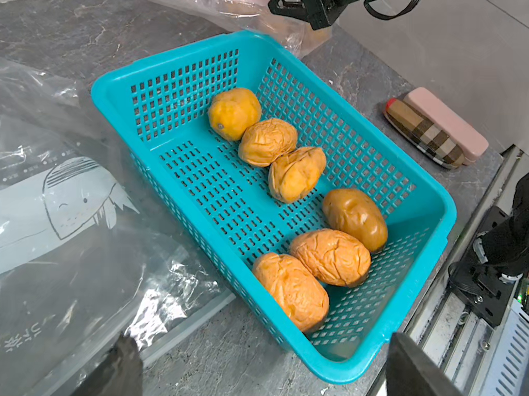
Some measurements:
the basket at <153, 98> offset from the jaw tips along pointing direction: 0.34 m
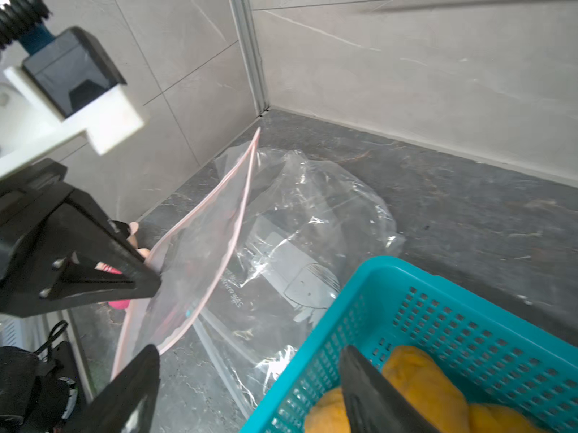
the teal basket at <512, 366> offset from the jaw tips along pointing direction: 0.08 m
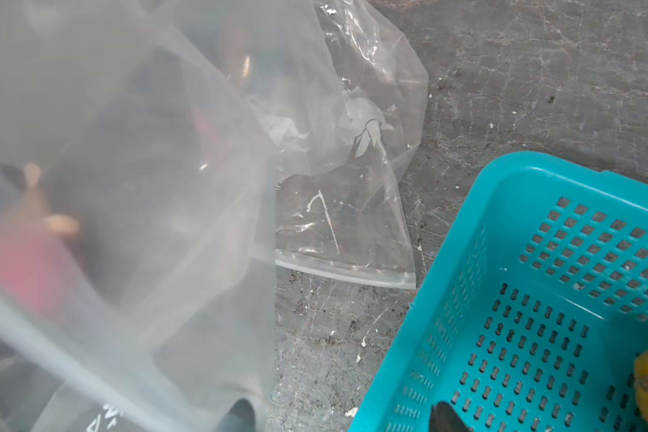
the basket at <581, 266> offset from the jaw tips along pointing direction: 0.14 m
